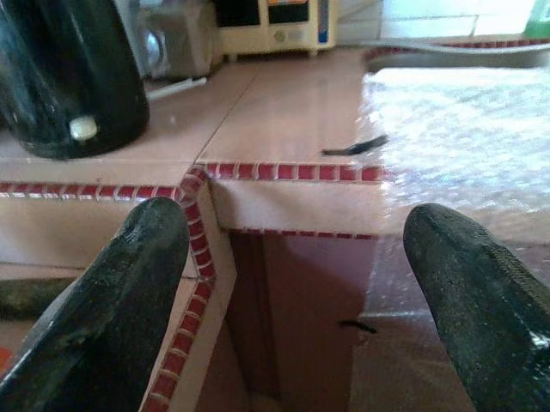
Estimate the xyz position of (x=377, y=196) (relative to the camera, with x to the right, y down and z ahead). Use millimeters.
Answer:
(91, -9, 316)

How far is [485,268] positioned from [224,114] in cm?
43.2

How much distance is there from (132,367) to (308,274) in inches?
15.65

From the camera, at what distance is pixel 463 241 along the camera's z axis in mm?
76

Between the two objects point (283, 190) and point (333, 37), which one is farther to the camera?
point (333, 37)

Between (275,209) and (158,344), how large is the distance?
27.8 centimetres

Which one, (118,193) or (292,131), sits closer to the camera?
(118,193)

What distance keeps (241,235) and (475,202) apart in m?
0.257

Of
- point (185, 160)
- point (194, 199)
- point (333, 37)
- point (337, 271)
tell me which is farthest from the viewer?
point (333, 37)

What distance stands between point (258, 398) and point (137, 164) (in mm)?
684

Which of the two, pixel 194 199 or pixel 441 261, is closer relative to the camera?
pixel 441 261

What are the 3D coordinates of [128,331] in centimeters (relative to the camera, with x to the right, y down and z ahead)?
(-2.8, 2.3, 6.4)

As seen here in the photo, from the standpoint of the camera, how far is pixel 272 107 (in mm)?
468

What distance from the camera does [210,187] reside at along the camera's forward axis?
1.163ft

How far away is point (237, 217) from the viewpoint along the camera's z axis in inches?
14.69

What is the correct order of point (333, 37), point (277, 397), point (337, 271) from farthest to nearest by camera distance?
point (277, 397) → point (333, 37) → point (337, 271)

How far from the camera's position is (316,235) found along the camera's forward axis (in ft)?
1.208

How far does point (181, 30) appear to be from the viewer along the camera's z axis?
1.730 feet

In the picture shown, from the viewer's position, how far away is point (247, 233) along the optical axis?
427mm

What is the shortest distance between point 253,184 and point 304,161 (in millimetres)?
56

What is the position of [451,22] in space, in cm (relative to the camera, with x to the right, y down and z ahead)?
(35.8, -37.9, 70.8)

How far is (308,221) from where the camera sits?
357mm

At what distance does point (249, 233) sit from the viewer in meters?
0.385
